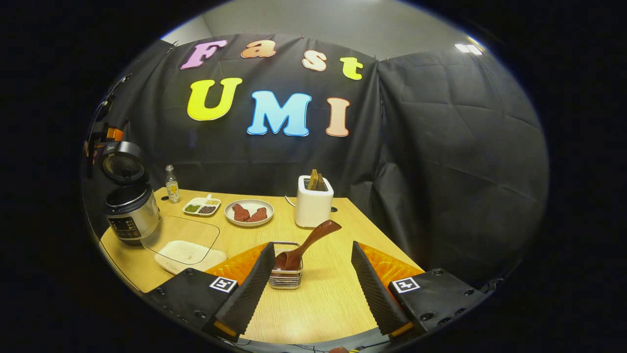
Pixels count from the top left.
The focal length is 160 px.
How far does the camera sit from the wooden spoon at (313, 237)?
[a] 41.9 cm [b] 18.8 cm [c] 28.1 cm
[c] 28.1 cm
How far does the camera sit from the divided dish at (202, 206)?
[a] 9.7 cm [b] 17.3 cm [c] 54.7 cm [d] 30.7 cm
[c] 54.7 cm
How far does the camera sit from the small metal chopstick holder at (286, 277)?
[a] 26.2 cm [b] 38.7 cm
[a] 26.2 cm
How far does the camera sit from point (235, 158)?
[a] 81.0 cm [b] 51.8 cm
[a] 81.0 cm
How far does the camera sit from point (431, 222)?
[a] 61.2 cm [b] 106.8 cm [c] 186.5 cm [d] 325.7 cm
[a] 61.2 cm
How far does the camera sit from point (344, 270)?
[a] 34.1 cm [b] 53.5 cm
[a] 34.1 cm
